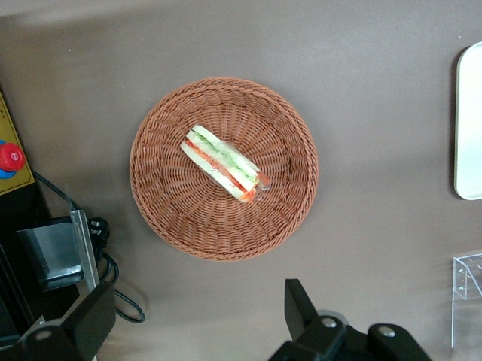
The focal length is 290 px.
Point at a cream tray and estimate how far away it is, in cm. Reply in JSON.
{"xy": [470, 120], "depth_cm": 49.2}
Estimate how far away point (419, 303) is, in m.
0.591
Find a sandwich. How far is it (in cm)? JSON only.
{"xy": [224, 163], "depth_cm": 40.2}
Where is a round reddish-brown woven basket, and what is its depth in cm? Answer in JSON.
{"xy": [173, 203], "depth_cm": 50.6}
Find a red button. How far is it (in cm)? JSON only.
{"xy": [10, 159], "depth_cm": 42.2}
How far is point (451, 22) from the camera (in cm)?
45.5
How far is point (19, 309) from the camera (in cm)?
42.4
